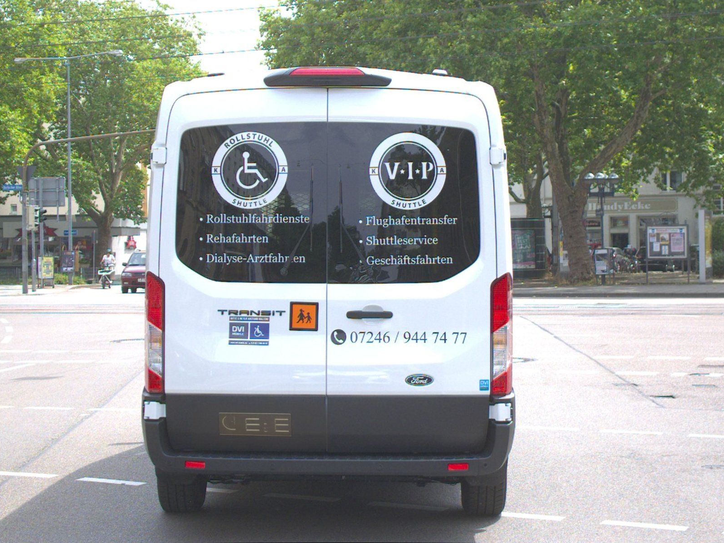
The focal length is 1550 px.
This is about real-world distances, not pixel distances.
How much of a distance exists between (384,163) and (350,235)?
1.31ft

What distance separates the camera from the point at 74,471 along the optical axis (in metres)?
10.7

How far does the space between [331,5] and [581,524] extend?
154 ft

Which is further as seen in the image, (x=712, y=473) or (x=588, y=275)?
(x=588, y=275)

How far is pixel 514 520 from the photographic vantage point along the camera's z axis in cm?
821

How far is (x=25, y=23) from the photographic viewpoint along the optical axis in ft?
243

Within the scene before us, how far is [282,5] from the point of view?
54.2 meters

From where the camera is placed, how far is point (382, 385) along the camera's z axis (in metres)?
7.64

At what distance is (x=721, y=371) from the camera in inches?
683

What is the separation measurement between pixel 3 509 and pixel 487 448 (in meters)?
3.19

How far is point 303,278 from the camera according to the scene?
7.52 m

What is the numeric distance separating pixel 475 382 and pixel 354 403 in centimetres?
62

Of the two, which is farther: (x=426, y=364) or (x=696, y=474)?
(x=696, y=474)

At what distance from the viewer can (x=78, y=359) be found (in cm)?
2066

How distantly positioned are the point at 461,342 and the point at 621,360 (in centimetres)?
1155

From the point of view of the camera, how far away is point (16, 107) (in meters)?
70.9

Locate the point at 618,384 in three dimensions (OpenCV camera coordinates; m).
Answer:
(2.67, 1.17, 16.20)

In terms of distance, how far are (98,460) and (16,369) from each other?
894cm

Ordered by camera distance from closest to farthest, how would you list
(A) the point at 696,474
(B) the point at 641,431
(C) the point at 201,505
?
1. (C) the point at 201,505
2. (A) the point at 696,474
3. (B) the point at 641,431

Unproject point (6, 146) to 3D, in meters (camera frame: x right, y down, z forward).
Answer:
(-16.10, -5.60, 69.80)

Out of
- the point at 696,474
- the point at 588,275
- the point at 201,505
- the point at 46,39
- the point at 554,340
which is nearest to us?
the point at 201,505

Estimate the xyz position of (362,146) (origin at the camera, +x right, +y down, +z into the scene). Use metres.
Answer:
(0.00, -0.62, 7.68)

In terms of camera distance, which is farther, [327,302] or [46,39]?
[46,39]
